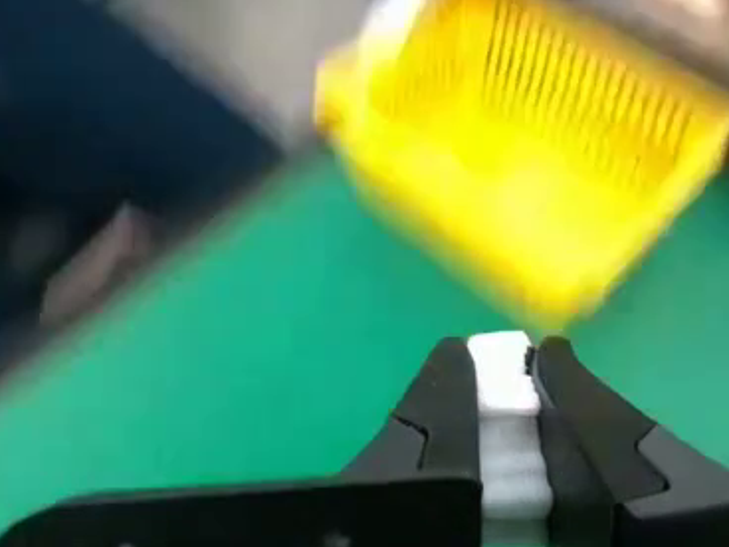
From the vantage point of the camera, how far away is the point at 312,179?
0.341 metres

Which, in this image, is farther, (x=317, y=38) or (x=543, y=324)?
(x=317, y=38)

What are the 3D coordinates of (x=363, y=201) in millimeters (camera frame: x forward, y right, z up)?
(334, 1, 37)

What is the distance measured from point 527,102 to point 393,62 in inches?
3.08

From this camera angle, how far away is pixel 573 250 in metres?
0.290

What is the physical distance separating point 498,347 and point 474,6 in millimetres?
281

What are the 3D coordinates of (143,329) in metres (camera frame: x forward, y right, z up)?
(0.303, -0.097, -0.025)

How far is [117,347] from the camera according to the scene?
0.299 meters

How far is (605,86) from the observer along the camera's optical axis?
0.314 meters

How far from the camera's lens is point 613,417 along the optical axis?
73 millimetres

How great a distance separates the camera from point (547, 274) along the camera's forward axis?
279 mm

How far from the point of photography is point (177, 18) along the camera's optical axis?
1.613m

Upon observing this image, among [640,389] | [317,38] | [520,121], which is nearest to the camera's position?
[640,389]

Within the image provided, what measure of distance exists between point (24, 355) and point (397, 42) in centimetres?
22.7

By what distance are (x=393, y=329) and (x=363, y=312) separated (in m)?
0.017

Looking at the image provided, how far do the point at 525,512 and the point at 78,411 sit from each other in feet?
0.804

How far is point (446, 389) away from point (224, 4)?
1.724m

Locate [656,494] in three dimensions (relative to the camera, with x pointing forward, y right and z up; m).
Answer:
(0.057, 0.027, -0.021)

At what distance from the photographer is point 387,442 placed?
0.070m

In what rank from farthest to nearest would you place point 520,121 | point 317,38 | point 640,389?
point 317,38 → point 520,121 → point 640,389

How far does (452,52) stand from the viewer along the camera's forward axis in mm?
349

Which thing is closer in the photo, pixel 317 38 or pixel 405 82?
pixel 405 82
